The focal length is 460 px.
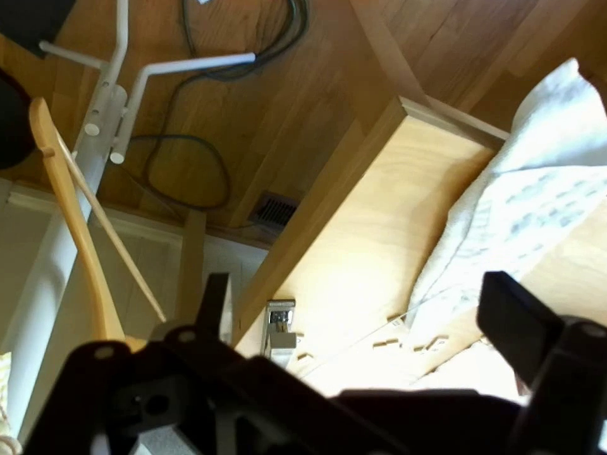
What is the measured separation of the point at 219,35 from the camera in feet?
3.48

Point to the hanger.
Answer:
(74, 222)

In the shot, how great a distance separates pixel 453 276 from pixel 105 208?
110.6 centimetres

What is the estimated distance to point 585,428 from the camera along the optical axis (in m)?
0.08

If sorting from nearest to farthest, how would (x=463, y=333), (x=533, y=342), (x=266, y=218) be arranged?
(x=533, y=342) → (x=463, y=333) → (x=266, y=218)

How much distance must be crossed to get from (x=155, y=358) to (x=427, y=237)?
453 mm

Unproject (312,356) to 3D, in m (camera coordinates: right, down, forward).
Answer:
(0.013, 0.192, 0.690)

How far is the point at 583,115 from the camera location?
454 millimetres

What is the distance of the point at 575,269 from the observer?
1.939 ft

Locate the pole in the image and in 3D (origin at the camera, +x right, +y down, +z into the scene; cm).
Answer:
(47, 285), at (-25.0, 5.7, 43.5)

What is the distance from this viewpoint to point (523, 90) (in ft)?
4.15

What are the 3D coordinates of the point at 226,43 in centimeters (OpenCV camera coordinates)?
(-18.2, -42.9, 107.5)

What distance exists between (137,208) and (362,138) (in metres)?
1.07

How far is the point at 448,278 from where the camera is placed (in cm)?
54.8

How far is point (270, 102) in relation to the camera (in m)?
1.19

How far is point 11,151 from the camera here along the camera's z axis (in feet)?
3.80

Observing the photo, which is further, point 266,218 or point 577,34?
point 266,218

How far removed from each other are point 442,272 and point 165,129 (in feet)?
2.98

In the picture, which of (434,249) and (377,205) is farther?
(434,249)
